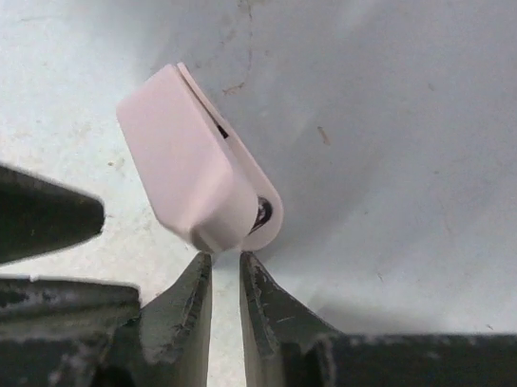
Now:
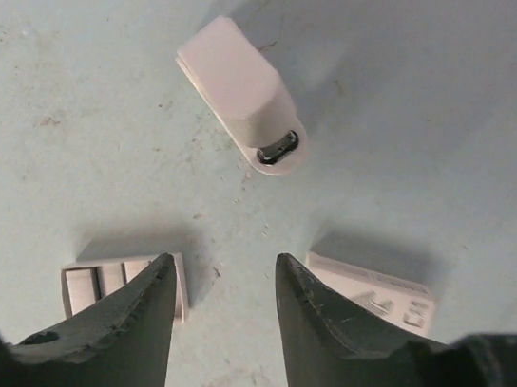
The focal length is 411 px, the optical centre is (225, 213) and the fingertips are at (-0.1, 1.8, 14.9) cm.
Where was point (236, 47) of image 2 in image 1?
[177, 109]
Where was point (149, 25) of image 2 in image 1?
[94, 68]
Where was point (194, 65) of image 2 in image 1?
[127, 132]
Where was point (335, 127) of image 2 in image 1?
[325, 184]
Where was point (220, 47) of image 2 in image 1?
[162, 109]
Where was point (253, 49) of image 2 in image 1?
[201, 112]
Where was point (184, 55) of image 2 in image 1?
[121, 115]
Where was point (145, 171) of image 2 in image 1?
[97, 241]
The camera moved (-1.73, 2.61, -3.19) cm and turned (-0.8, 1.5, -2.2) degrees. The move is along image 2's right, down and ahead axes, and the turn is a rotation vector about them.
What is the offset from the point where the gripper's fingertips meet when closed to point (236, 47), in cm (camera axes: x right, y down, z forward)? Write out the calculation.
In image 1: (177, 109)
Lens distortion: small
With the camera's turn undone = (177, 109) rotated by (0.8, -1.5, 2.2) degrees = (170, 101)
Parallax in x = 170 - 236 = -66 px
Pixels from centre = 170 - 225 = -55 px
Depth = (focal length × move right - pixels from centre × move ahead) / parallax = (411 × (-1.73) - (-55) × (-3.19)) / (-66) = (-711.03 - 175.45) / (-66) = -886.48 / (-66) = 13.4 cm
Right of the camera = (x - centre x) × depth / focal length = (236 - 225) × 13.4 / 411 = 0.4 cm
Down from the camera = (y - centre y) × depth / focal length = (47 - 213) × 13.4 / 411 = -5.4 cm
Offset = (right, down, depth) - fingertips = (0.4, -5.4, 13.4) - (-0.1, 1.8, 14.9) = (0.5, -7.2, -1.5) cm
Between the fingers? no
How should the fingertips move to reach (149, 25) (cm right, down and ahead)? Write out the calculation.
In image 1: (94, 68)
Lens distortion: small
With the camera's turn undone = (94, 68) rotated by (0.8, -1.5, 2.2) degrees = (87, 55)
Parallax in x = 87 - 149 = -62 px
Pixels from centre = 87 - 225 = -138 px
Depth = (focal length × move right - pixels from centre × move ahead) / parallax = (411 × (-1.73) - (-138) × (-3.19)) / (-62) = (-711.03 - 440.22) / (-62) = -1151.25 / (-62) = 18.6 cm
Right of the camera ≈ -3.5 cm
Down from the camera ≈ -8.6 cm
Offset = (right, down, depth) - fingertips = (-3.5, -8.6, 18.6) - (-0.1, 1.8, 14.9) = (-3.4, -10.4, 3.7) cm
Between the fingers? no
